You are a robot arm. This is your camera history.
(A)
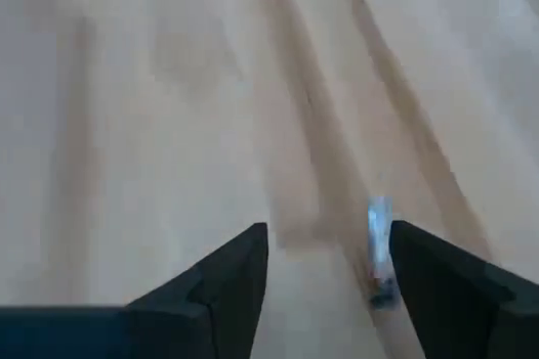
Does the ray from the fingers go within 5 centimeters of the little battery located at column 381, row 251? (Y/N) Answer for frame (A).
Y
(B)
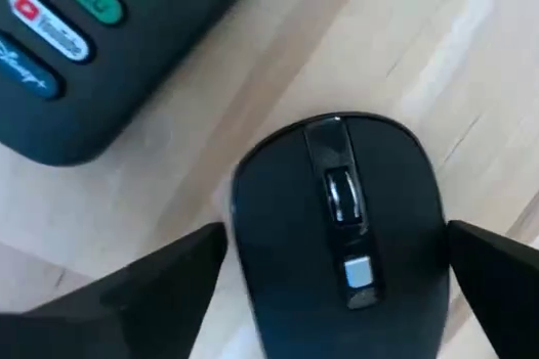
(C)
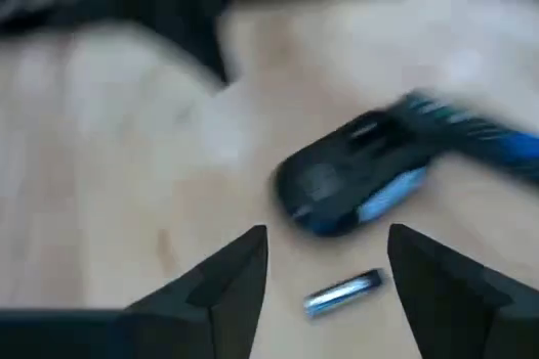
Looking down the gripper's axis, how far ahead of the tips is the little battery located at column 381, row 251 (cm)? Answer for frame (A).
1.5 centimeters
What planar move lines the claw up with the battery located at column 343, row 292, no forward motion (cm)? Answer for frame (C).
1.1 centimeters right; 5.5 centimeters down
